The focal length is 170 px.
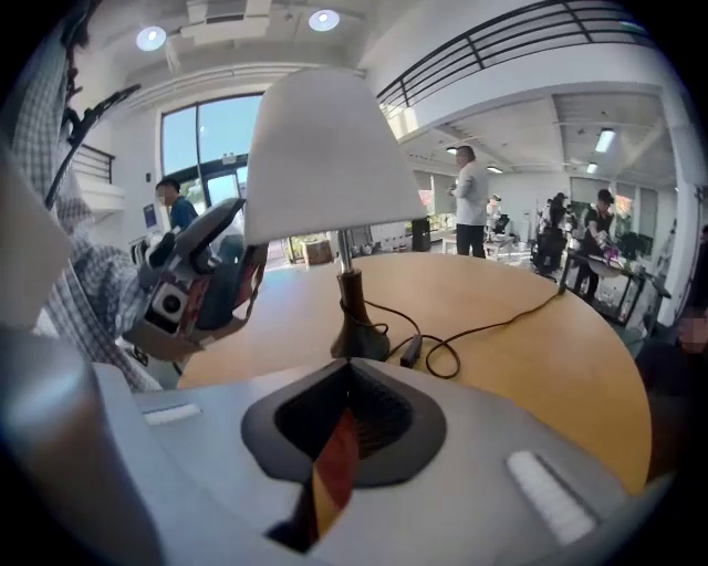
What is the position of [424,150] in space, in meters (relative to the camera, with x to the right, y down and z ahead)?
(1.648, -2.881, 3.060)

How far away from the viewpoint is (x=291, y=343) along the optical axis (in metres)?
0.290

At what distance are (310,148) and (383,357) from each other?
0.850ft

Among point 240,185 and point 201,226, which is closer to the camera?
point 201,226

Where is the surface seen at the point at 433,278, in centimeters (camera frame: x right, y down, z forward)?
(24.4, 0.0, 46.9)

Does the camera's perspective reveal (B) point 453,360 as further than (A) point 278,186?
Yes

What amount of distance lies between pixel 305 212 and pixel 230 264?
0.094 meters

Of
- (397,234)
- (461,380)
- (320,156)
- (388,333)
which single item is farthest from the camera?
(397,234)

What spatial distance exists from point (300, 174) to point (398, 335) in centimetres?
26.9

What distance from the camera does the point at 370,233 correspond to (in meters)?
4.093

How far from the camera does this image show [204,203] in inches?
104.13

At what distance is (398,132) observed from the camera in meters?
2.391

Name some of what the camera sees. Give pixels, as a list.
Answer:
- dark red cloth (335, 470)
- round wooden table (541, 371)

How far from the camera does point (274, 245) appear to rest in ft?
12.284

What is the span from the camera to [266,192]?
0.112 meters

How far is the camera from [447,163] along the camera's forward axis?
374.4 cm

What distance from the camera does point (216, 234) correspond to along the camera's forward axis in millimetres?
118

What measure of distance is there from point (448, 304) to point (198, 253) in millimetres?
414
